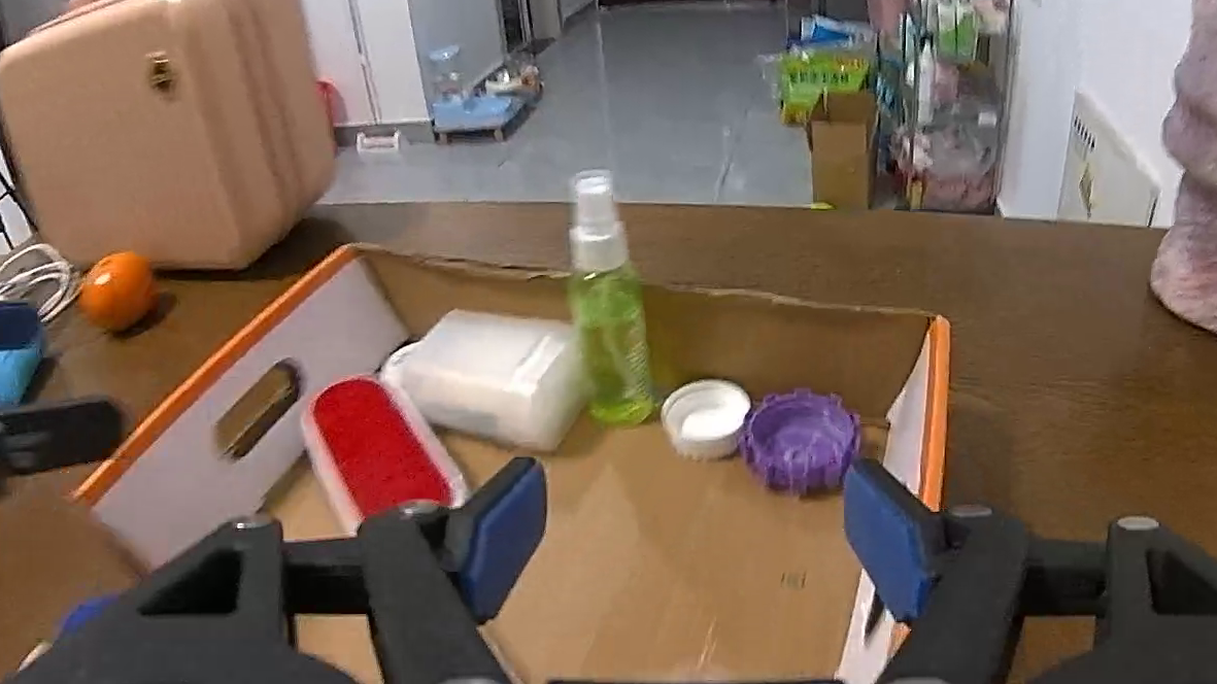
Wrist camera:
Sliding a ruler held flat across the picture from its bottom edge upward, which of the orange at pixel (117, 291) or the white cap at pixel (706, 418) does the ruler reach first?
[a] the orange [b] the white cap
b
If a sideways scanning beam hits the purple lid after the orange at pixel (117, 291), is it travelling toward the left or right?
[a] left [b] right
b
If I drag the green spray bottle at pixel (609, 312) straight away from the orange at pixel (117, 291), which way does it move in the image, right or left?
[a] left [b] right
b
